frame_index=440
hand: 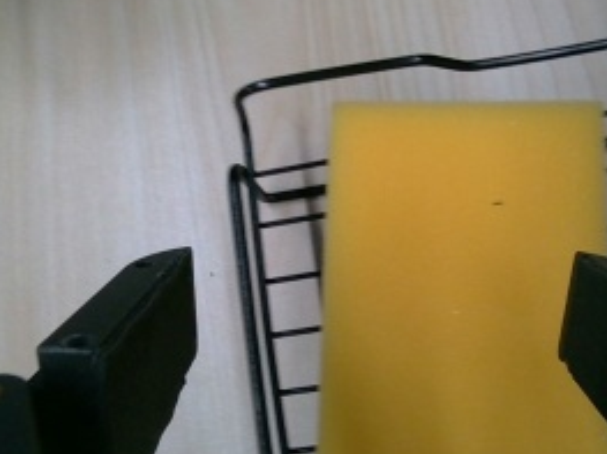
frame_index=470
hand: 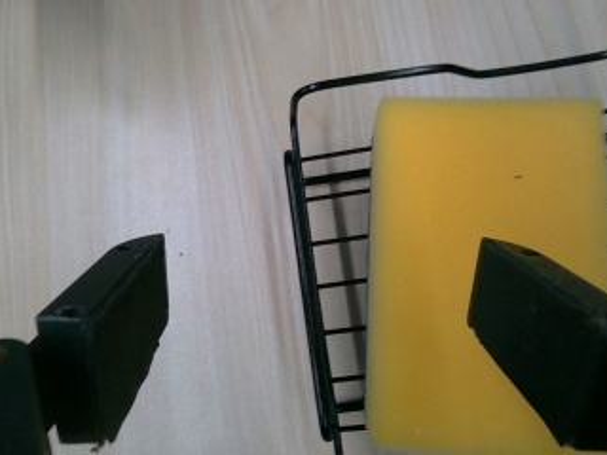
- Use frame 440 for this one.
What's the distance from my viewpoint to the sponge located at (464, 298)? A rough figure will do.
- 12 cm.
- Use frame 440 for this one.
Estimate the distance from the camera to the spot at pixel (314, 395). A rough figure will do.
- 19 cm.
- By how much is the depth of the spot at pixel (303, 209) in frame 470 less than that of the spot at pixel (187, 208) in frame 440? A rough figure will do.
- 5 cm.
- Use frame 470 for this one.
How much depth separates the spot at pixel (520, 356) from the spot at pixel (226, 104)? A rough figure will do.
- 14 cm.
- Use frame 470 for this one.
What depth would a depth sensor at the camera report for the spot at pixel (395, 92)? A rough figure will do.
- 21 cm.
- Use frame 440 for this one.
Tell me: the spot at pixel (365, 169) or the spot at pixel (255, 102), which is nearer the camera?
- The spot at pixel (365, 169).
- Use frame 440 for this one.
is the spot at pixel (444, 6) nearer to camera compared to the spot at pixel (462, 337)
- No.
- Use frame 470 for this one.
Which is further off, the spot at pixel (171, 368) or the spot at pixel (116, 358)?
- The spot at pixel (171, 368).
